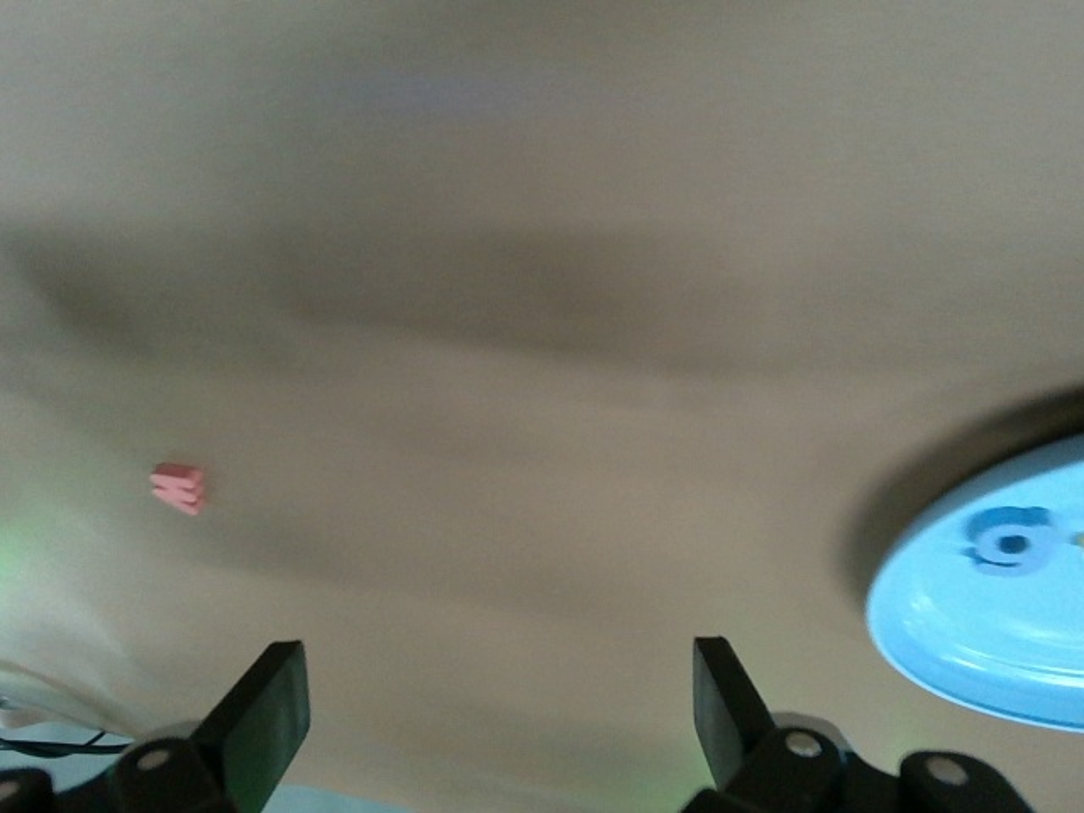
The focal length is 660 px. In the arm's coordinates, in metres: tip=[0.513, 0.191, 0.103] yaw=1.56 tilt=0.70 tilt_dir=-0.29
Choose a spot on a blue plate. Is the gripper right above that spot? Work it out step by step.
Blue plate: at (976, 593)
Going straight down, the gripper lands at: (579, 370)
Offset right in the picture ≈ 0.171 m
Offset up in the picture ≈ -0.086 m
Picture right, in the arm's axes = (cos(yaw), sin(yaw)) = (cos(1.56), sin(1.56)) = (0.011, 1.000)
Picture up, in the arm's axes = (-sin(yaw), cos(yaw)) = (-1.000, 0.011)
Move = offset right × picture right + offset up × picture up = 0.171 × (0.011, 1.000) + (-0.086) × (-1.000, 0.011) = (0.088, 0.170) m
Goal = tip + move = (0.513, 0.191) + (0.088, 0.170) = (0.601, 0.361) m
Length of the move = √(0.088² + 0.170²) = 0.191 m
Lined up (within 0.02 m)? 0.191 ≥ 0.02, so no
